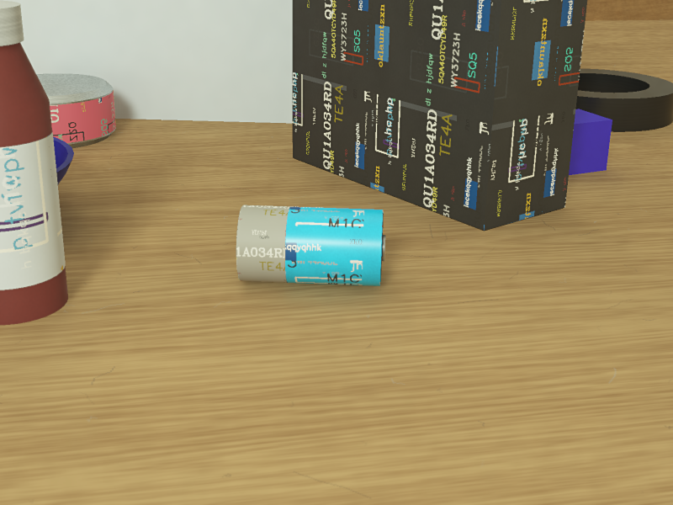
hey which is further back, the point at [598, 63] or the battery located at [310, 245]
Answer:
The point at [598, 63] is the farther one.
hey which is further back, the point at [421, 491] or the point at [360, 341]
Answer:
The point at [360, 341] is the farther one.
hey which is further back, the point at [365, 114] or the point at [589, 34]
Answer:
The point at [589, 34] is the farther one.
